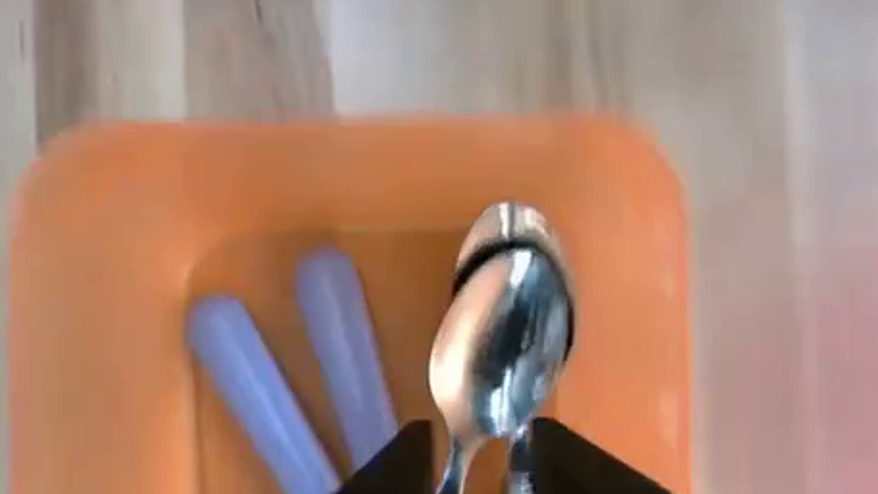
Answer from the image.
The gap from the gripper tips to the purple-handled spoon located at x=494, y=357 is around 1 inch.
